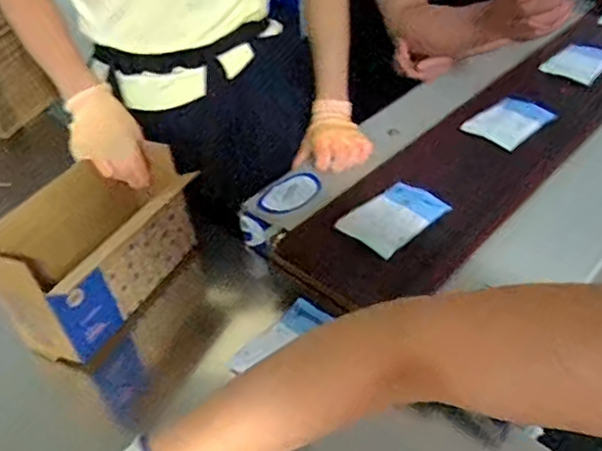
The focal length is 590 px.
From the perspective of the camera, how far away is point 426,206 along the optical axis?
0.765m

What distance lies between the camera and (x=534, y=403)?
34.3 cm

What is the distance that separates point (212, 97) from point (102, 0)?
0.601 ft

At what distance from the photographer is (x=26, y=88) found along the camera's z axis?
112.5 cm

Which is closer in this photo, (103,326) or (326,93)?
(103,326)

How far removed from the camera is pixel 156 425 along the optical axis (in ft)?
2.681

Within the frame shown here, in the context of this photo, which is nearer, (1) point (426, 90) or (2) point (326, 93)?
(2) point (326, 93)

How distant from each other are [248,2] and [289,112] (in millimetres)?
169

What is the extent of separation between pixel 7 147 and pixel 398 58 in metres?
0.775

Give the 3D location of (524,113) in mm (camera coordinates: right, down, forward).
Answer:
(360, -181, 946)

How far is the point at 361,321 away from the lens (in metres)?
0.384

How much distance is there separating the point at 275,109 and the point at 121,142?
0.235 metres

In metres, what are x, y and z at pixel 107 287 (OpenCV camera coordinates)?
(-0.235, 0.076, 0.711)

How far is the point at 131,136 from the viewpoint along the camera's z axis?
30.43 inches

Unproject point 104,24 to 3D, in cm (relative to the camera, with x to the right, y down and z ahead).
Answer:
(-25.7, -26.3, 76.5)

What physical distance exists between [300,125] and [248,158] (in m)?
0.097

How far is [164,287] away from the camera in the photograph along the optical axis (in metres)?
0.812

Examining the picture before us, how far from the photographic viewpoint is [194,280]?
0.866 metres

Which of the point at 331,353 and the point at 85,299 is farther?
the point at 85,299

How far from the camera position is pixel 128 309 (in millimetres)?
756

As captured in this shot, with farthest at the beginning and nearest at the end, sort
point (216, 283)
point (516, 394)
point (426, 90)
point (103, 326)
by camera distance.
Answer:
point (426, 90), point (216, 283), point (103, 326), point (516, 394)

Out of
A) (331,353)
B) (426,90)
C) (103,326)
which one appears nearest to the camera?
(331,353)
